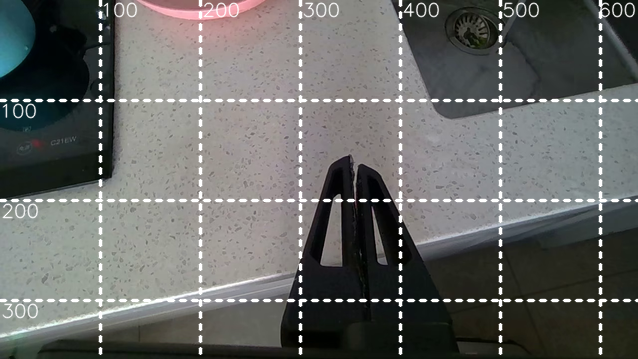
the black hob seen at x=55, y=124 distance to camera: 30.0 centimetres.
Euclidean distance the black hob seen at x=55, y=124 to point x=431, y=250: 36.4 centimetres.
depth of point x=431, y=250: 28.2 centimetres.
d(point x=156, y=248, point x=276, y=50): 22.0 centimetres.
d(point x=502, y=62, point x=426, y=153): 14.2 centimetres.
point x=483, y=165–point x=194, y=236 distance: 25.3 centimetres.
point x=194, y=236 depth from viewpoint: 26.2 centimetres.
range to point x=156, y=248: 25.9 centimetres.
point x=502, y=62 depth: 32.9 centimetres.
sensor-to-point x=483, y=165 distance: 28.2 centimetres.
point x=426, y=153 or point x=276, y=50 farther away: Point x=276, y=50.
